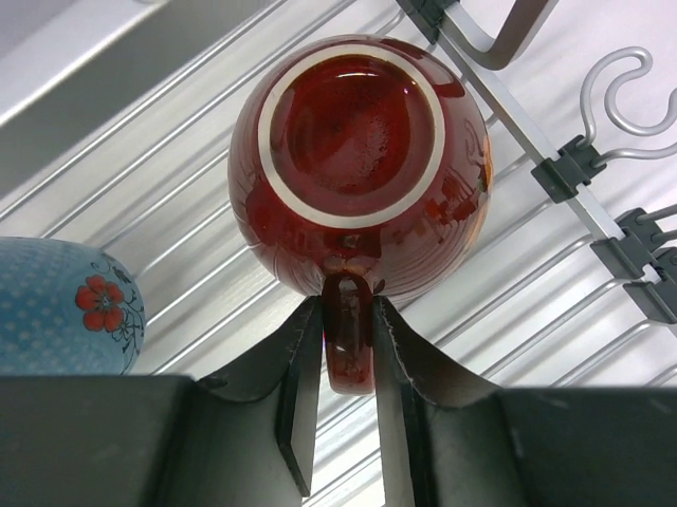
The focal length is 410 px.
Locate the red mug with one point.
(360, 158)
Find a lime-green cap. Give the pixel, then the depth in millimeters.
I can't tell, because I don't see any lime-green cap.
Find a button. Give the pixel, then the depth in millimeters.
I don't see any button in this image.
